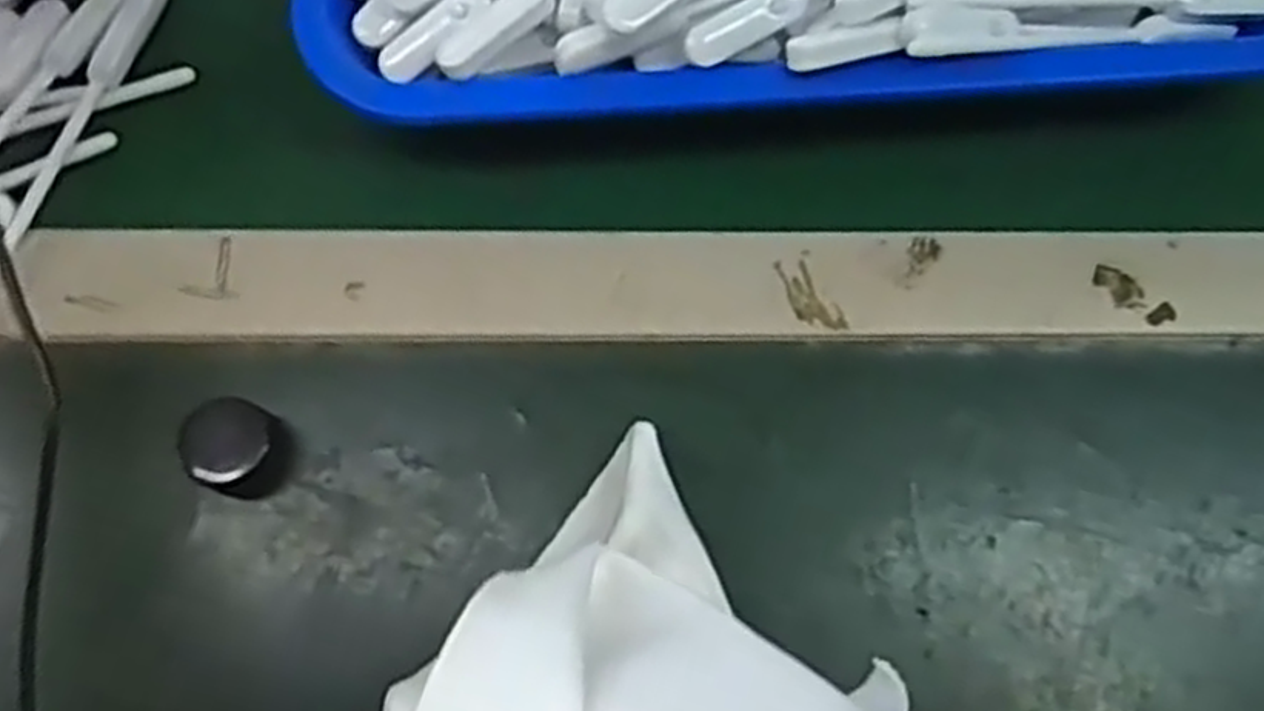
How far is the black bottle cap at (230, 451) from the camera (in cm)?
36.5
